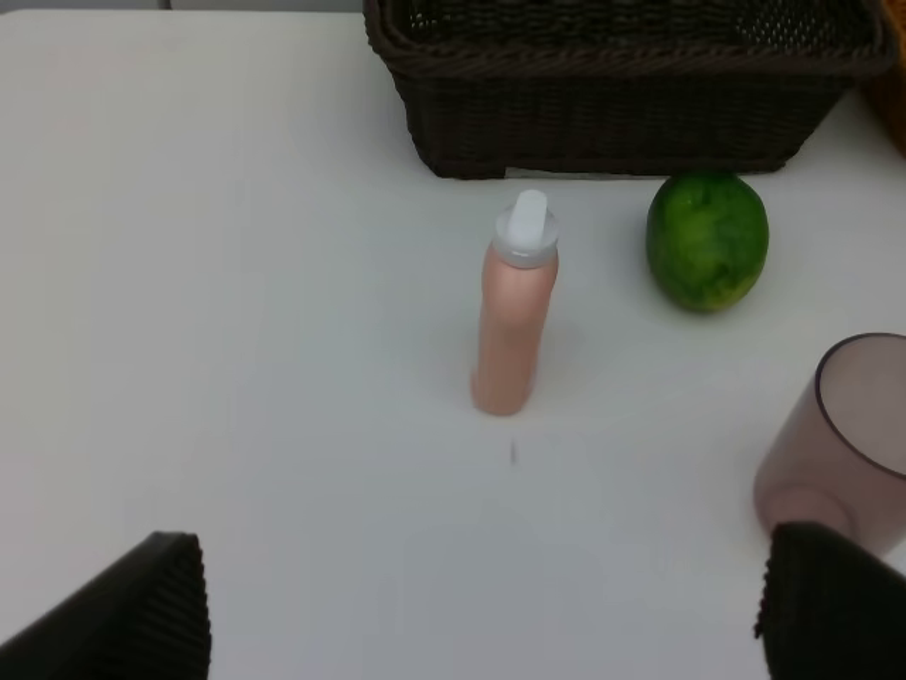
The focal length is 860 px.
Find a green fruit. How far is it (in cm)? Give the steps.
Position in the image: (709, 234)
Edges: (707, 173), (707, 310)
Size in the image = 310 - 173 = 137 px
Physical size: about 7.3 cm
Distance = focal length * physical size / size in the image = 860 * 7.3 / 137 = 45.8 cm
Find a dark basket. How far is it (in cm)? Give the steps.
Position in the image: (555, 85)
Edges: (397, 89), (847, 89)
Size in the image = 847 - 397 = 450 px
Physical size: about 25.1 cm
Distance = focal length * physical size / size in the image = 860 * 25.1 / 450 = 48.0 cm
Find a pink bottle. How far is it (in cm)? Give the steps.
Position in the image: (520, 261)
Edges: (483, 295), (546, 309)
Size in the image = sqrt((546 - 483)^2 + (309 - 295)^2) = 65 px
Physical size: about 2.8 cm
Distance = focal length * physical size / size in the image = 860 * 2.8 / 65 = 37.0 cm
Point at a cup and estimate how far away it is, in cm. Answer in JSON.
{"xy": [831, 471], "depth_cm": 33.3}
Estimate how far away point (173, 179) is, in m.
0.52
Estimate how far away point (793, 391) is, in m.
0.46
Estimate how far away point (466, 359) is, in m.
0.45
